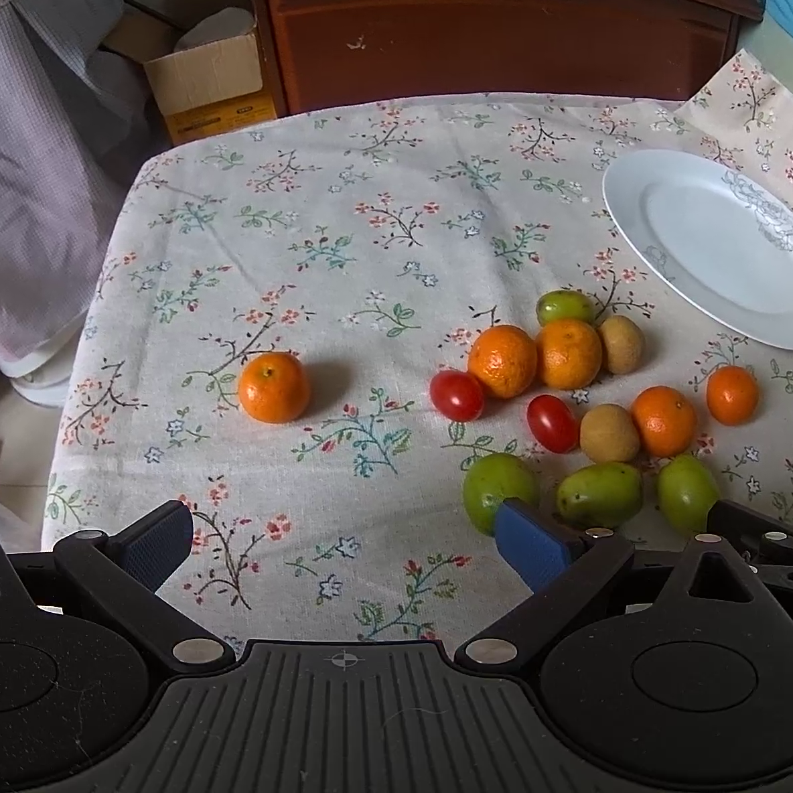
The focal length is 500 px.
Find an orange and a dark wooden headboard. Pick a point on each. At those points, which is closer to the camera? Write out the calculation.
Orange: pixel (503, 359), depth ≈ 20.8 cm
Dark wooden headboard: pixel (362, 17), depth ≈ 31.4 cm
Depths: 20.8 < 31.4
Closer to the camera: orange
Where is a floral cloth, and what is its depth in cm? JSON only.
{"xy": [365, 238], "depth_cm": 30.2}
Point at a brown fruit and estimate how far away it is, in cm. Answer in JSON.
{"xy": [607, 428], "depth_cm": 18.9}
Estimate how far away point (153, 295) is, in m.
0.29
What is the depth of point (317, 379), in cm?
24.4
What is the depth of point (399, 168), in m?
0.34
